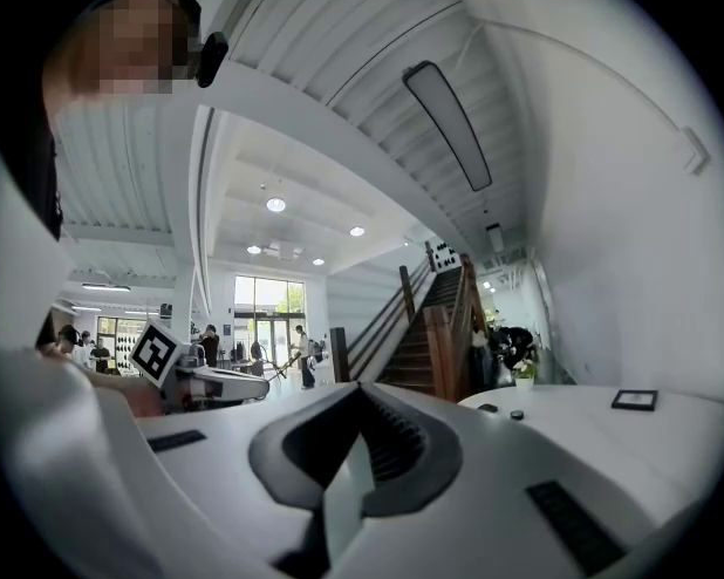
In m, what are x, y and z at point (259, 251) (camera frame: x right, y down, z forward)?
(-4.133, -1.557, 6.490)

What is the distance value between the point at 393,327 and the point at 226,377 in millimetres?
3141

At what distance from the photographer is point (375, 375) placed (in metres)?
2.531

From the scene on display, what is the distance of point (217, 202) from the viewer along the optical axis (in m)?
4.217

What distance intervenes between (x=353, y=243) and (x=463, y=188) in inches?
229.34

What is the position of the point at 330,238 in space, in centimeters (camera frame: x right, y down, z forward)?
(-129.0, -212.3, 713.3)

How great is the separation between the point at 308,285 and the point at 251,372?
489.3 centimetres

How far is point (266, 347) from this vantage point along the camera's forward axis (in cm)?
636.6

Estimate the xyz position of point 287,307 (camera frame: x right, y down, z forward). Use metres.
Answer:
(-3.332, 0.801, 7.523)

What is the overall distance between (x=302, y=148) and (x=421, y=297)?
4778 mm

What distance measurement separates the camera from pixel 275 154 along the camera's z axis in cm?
359.3

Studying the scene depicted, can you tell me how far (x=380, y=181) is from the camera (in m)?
1.422

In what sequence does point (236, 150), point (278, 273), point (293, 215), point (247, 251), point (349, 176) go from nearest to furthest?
1. point (236, 150)
2. point (349, 176)
3. point (293, 215)
4. point (247, 251)
5. point (278, 273)

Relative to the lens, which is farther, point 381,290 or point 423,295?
point 423,295

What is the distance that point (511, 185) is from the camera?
1.654 m

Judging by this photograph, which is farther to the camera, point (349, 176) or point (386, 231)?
point (386, 231)

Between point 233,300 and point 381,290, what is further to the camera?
point 233,300

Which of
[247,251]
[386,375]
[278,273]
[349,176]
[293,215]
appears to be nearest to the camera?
[386,375]

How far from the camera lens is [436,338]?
1278 mm

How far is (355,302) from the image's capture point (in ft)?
9.016

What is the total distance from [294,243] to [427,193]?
6.310 metres

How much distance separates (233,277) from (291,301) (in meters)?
2.695

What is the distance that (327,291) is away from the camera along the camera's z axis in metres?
2.430
